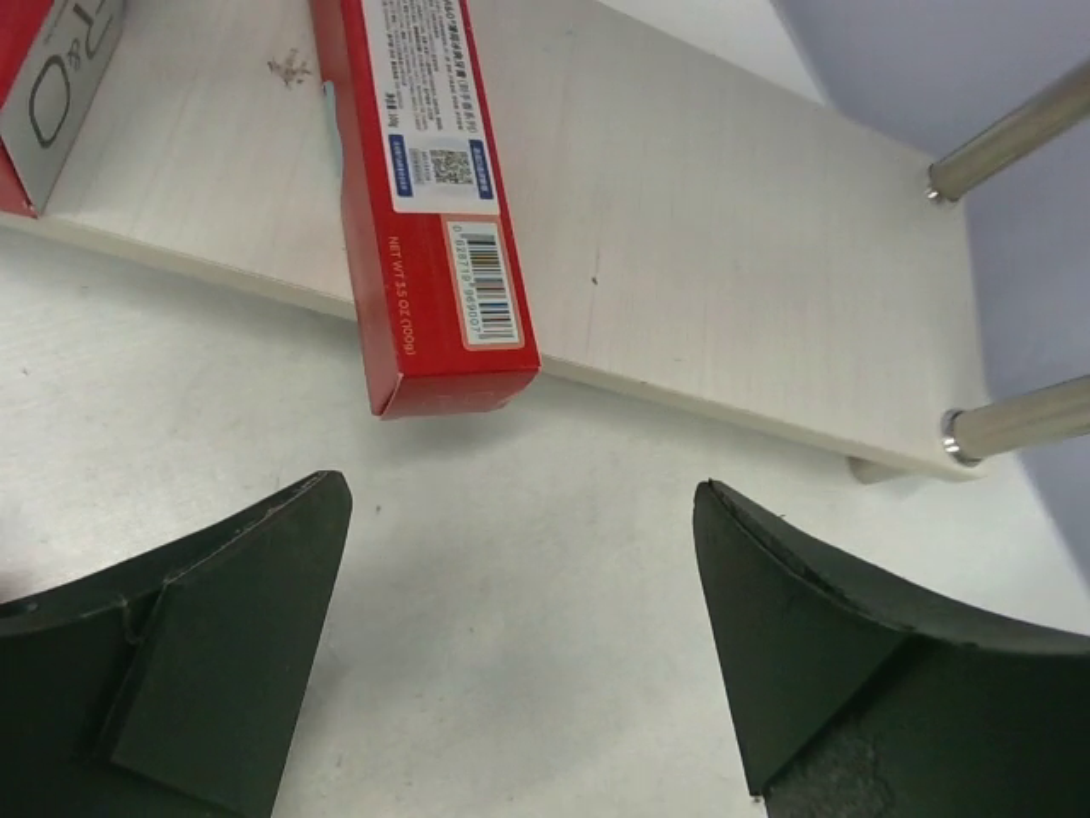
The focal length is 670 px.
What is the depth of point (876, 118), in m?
0.515
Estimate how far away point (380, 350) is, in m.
0.214
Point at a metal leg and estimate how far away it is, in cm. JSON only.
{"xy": [1058, 109], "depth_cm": 32.5}
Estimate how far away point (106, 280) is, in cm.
27.5
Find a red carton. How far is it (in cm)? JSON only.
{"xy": [433, 259], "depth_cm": 21.2}
